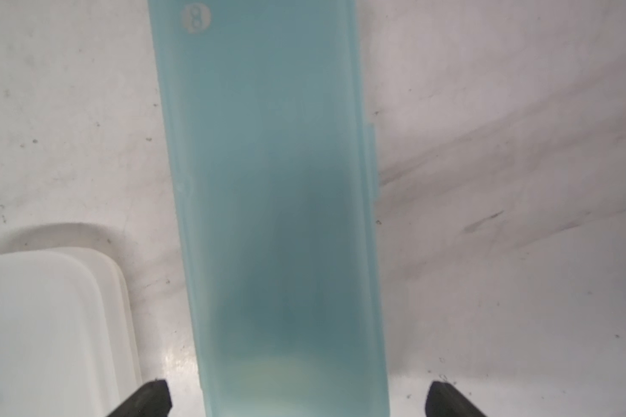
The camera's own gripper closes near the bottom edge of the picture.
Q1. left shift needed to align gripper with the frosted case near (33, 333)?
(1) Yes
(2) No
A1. 1

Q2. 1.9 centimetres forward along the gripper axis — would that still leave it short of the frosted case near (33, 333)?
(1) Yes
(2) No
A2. 1

